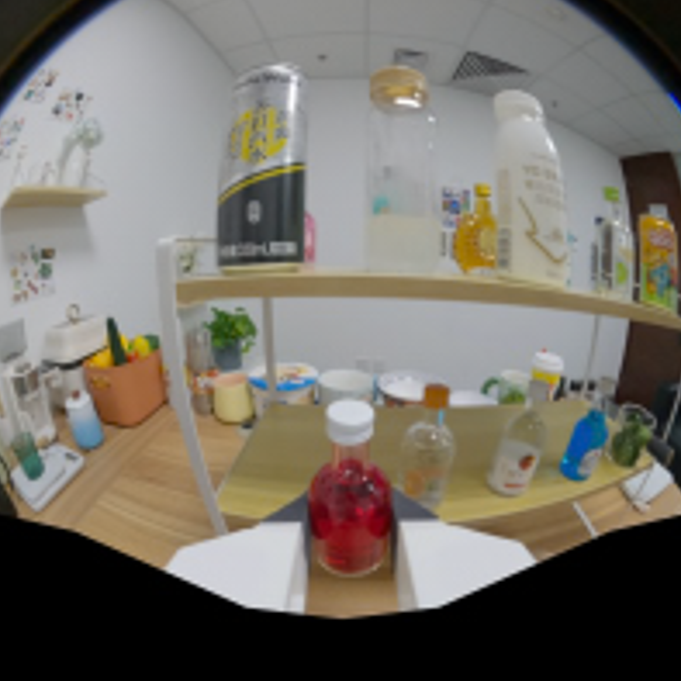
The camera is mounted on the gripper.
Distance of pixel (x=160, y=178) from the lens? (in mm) 1031 millimetres
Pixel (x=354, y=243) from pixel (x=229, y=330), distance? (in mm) 991 millimetres
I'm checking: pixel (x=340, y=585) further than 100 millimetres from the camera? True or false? true
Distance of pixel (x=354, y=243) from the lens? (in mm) 1883 millimetres
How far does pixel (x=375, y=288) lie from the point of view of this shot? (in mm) 144 millimetres
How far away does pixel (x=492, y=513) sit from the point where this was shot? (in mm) 184 millimetres
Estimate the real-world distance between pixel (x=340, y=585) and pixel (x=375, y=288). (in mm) 324 millimetres
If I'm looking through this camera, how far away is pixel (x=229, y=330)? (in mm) 1352 millimetres
